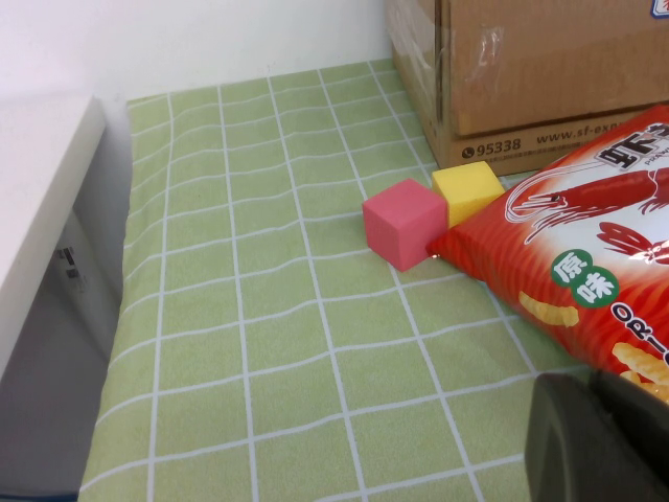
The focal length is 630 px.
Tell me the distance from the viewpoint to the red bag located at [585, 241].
Its depth is about 301 mm.
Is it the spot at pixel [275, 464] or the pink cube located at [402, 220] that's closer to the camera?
Looks like the spot at pixel [275, 464].
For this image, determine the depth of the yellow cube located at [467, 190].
That's 388 mm.
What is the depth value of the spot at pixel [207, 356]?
360 mm, roughly.
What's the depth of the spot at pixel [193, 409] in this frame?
333 mm, roughly.
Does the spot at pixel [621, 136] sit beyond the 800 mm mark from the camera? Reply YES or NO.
NO.
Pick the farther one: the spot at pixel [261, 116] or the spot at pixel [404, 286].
The more distant is the spot at pixel [261, 116].
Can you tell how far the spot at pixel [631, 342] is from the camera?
The depth is 264 mm.
